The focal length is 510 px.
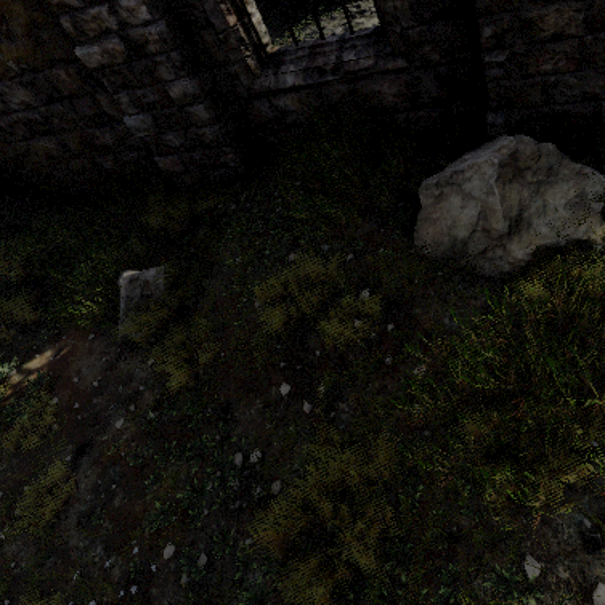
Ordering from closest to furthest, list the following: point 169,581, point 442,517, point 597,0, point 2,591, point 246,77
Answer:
point 442,517
point 597,0
point 169,581
point 2,591
point 246,77

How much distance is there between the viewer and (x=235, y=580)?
14.2 feet

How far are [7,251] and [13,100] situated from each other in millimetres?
2270

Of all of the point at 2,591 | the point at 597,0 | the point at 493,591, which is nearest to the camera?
the point at 493,591

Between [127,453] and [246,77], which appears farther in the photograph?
[246,77]

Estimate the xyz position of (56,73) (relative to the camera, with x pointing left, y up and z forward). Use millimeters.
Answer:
(3286, 3145, 7129)

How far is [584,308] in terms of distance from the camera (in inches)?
142

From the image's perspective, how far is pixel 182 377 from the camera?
5.69m

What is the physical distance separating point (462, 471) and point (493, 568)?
61 centimetres

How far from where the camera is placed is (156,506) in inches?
201

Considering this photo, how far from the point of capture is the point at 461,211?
180 inches

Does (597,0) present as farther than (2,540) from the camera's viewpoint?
No

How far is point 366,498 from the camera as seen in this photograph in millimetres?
3905

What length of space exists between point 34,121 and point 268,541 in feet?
23.5

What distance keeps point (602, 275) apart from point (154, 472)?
4.53 meters

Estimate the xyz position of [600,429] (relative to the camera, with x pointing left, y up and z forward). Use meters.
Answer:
(-1.96, -0.82, 3.23)

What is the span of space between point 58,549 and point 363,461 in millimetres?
3345

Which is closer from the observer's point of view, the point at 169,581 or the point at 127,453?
the point at 169,581

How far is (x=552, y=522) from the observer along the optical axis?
10.5 feet

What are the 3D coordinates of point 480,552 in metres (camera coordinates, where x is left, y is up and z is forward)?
(-1.16, -1.59, 3.34)

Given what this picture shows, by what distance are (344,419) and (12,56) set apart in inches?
262

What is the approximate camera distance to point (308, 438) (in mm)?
4288

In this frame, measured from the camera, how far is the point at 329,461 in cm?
397
